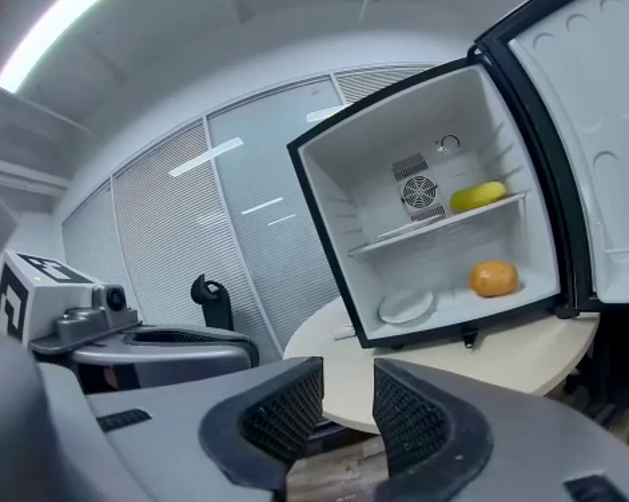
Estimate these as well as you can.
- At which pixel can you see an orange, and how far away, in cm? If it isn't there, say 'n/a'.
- column 494, row 278, 26.6 centimeters
